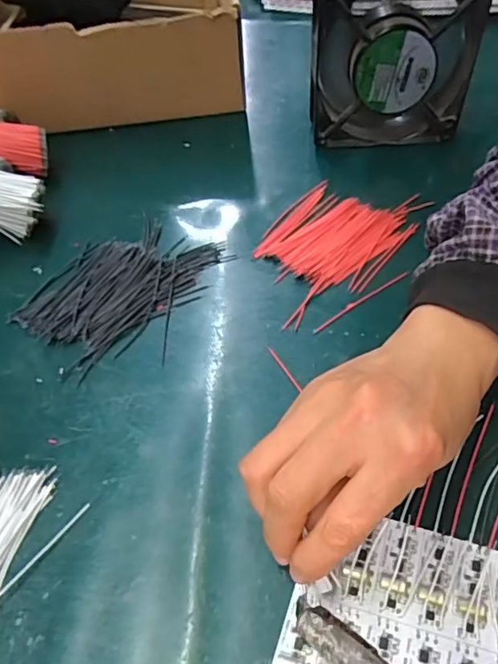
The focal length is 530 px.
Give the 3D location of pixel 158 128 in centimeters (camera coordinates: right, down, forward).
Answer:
(-7.6, -17.5, 49.5)

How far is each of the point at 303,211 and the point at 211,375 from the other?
6.12 inches

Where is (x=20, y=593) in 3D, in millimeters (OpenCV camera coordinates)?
(-106, 123, 247)

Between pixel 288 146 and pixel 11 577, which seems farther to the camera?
pixel 288 146

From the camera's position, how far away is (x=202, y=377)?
0.321m

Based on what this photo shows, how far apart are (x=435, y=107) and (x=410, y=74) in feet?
0.157

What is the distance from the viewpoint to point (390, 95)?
0.424 meters

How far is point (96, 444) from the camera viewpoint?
0.298 meters

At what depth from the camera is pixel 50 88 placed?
0.458 m

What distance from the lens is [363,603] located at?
22.9cm

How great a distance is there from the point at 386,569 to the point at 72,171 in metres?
0.389

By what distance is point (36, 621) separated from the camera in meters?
0.239

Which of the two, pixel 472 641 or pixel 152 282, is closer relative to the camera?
pixel 472 641

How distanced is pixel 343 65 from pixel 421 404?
1.051ft

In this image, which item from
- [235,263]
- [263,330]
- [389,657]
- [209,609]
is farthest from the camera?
[235,263]

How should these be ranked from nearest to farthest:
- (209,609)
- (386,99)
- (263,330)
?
1. (209,609)
2. (263,330)
3. (386,99)

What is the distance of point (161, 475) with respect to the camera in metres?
0.283

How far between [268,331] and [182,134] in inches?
9.16

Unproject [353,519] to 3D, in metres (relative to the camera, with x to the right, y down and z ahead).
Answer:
(0.041, 0.074, 0.200)

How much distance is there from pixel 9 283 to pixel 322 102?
0.276 metres

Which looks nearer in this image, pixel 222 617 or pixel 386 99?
pixel 222 617

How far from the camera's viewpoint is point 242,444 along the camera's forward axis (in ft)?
0.952

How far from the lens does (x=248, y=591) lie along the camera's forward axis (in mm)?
239
